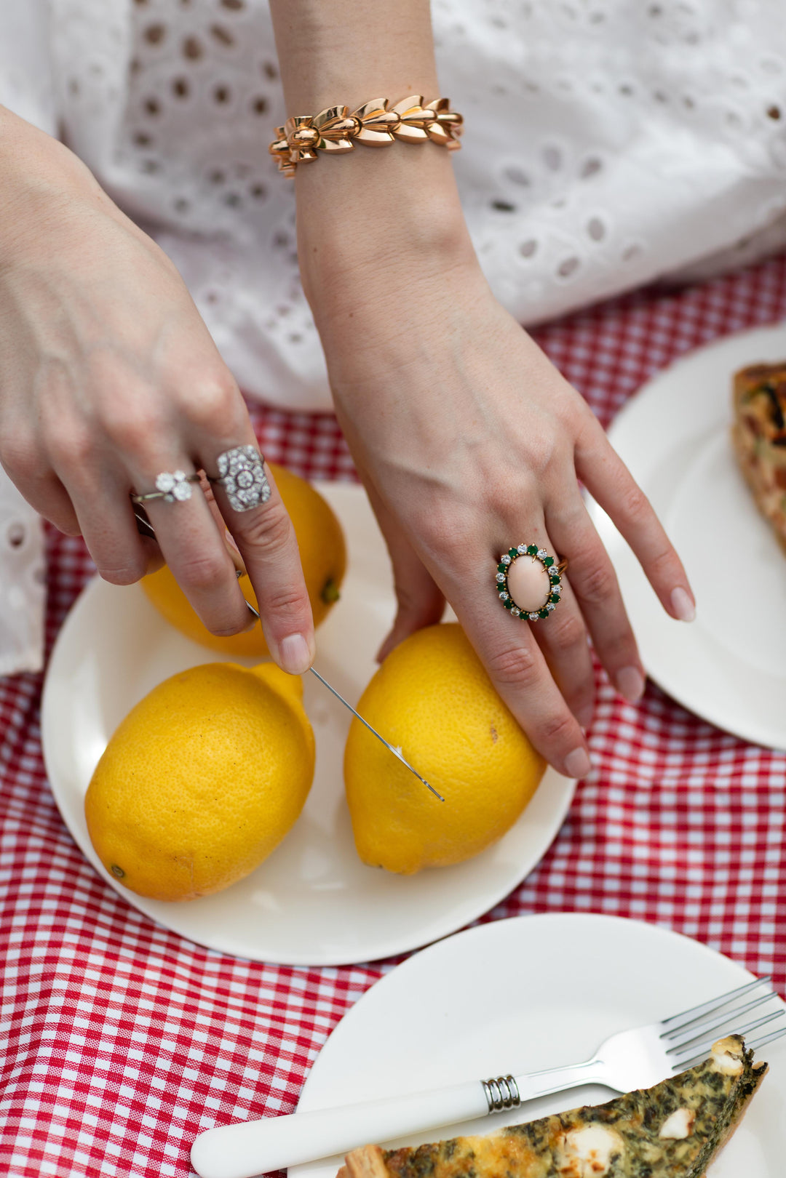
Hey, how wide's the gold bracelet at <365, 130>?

0.014m

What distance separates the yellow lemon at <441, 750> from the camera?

0.415m

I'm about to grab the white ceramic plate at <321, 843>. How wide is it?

0.175m

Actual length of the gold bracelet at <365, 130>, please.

0.061m

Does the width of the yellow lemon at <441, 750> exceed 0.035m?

yes

